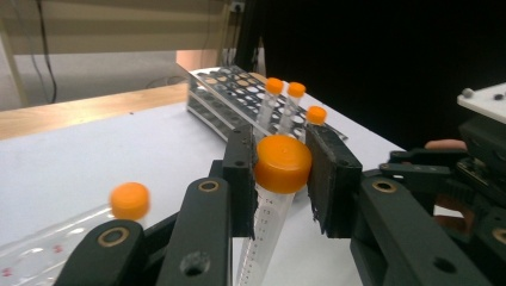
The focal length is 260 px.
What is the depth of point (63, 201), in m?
0.265
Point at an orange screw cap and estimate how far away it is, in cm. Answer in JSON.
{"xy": [283, 163], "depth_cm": 9.4}
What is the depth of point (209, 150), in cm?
38.4
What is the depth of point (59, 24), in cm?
123.0
